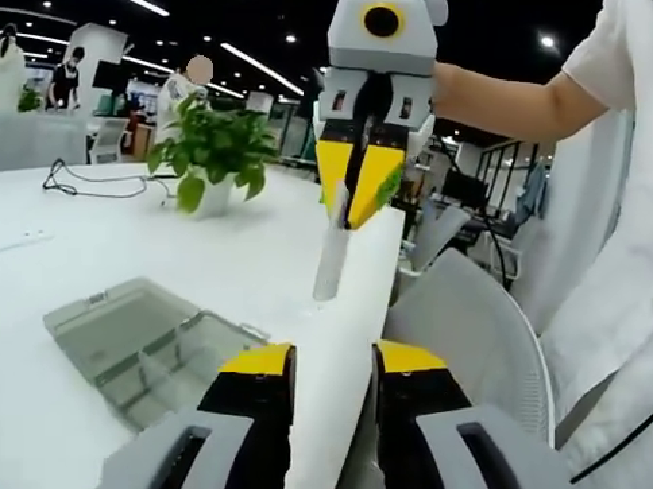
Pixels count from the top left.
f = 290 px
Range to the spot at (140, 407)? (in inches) about 7.1 inches
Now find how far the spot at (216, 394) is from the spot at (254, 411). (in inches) about 0.6 inches
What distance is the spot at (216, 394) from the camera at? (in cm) about 7.4 centimeters
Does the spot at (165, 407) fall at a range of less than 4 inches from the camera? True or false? false
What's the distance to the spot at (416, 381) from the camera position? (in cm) about 7.9 centimeters
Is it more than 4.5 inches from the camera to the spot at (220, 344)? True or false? true
